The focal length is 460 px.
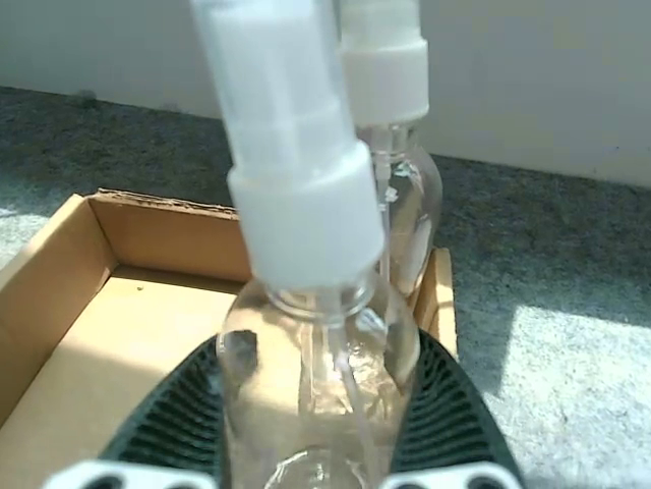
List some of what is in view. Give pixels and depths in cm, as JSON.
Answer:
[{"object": "standing bottle", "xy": [407, 215], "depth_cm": 13.1}]

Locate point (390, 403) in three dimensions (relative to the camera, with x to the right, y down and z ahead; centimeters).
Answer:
(1.2, 3.5, 10.2)

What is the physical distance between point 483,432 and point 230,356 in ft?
0.177

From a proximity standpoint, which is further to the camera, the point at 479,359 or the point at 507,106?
the point at 507,106

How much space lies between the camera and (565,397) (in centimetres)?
18.0

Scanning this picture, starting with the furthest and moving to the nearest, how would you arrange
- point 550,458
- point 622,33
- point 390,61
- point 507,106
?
point 507,106 > point 622,33 > point 550,458 > point 390,61

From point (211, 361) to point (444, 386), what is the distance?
0.051 m

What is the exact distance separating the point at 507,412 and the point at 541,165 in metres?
0.174

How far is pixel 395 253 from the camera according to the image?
0.138 metres

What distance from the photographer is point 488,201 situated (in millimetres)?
266

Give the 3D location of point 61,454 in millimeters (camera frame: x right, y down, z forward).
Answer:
(-92, 70, 153)

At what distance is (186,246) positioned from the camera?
19.8 centimetres

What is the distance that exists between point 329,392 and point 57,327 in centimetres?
13.4

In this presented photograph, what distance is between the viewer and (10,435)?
156mm

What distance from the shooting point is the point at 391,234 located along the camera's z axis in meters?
0.134

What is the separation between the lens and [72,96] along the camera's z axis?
32.5 cm

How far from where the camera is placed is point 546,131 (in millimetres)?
276

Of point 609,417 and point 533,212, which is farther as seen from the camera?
point 533,212
